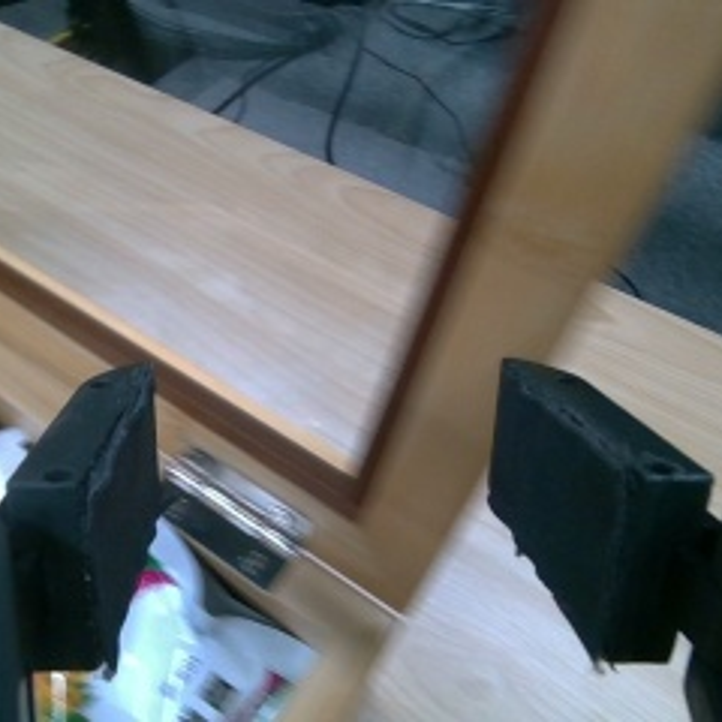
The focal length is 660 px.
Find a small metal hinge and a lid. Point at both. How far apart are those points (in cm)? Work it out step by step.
Small metal hinge: pixel (224, 509), depth: about 15.8 cm
Lid: pixel (323, 311), depth: about 28.6 cm
Offset in the image plane: about 6.7 cm
Depth offset = 28.6 - 15.8 = 12.8 cm
Total distance = sqrt(offset in the image plane^2 + depth offset^2) = sqrt(6.7^2 + 12.8^2) = 14.4 cm
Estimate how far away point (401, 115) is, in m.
1.445
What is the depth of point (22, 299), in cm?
17.8
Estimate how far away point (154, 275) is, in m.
0.300
